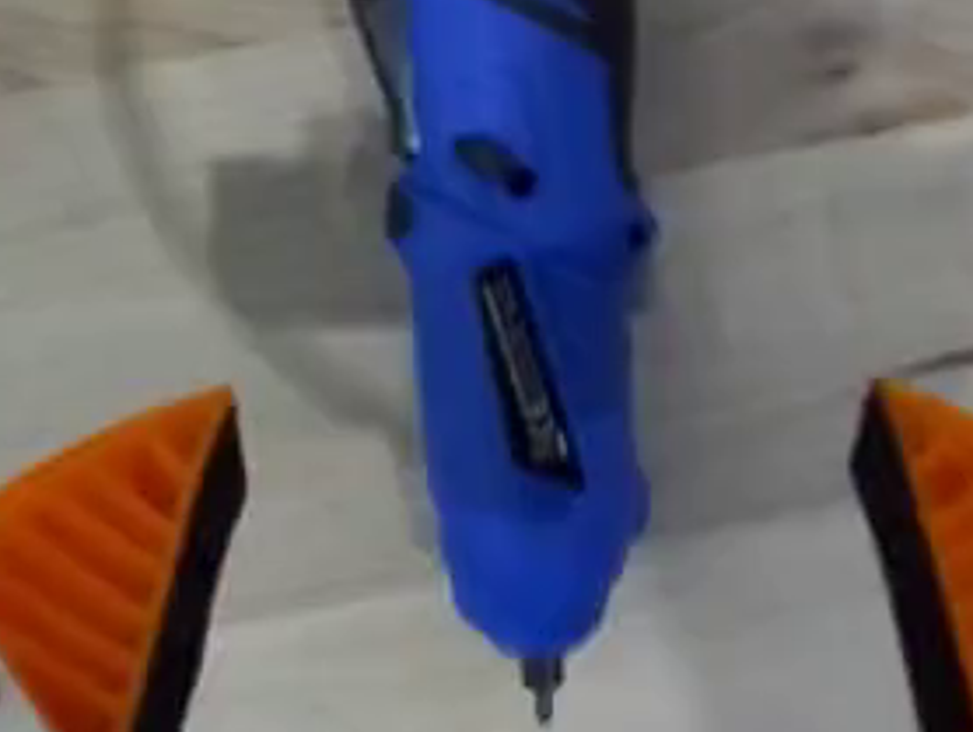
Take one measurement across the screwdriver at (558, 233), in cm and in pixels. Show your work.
Physical size ≈ 5.3 cm
Edge pixels: (398, 246), (653, 226)
Apparent size = sqrt((653 - 398)^2 + (246 - 226)^2) = 256 px
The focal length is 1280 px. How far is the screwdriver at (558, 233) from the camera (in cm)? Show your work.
Depth = focal length * physical size / apparent size = 1280 * 5.3 / 256 = 26.5 cm
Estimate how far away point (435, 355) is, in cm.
26.3
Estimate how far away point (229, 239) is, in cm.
28.9
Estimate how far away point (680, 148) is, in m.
0.289
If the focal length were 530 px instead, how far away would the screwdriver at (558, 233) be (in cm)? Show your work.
Depth = focal length * physical size / apparent size = 530 * 5.3 / 256 = 11.0 cm
